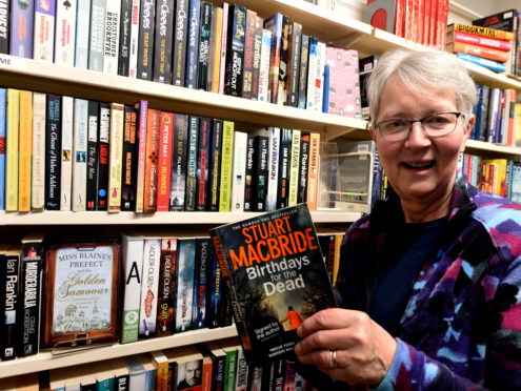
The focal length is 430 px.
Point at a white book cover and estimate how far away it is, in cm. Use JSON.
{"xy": [38, 152], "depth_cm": 72.3}
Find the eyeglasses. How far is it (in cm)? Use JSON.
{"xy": [426, 124], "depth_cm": 64.0}
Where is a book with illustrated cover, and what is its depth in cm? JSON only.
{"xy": [273, 280], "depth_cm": 56.6}
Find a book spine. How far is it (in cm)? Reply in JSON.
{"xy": [12, 149], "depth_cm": 70.5}
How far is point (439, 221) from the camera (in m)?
0.655
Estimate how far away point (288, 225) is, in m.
0.577
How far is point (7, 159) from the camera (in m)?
0.703
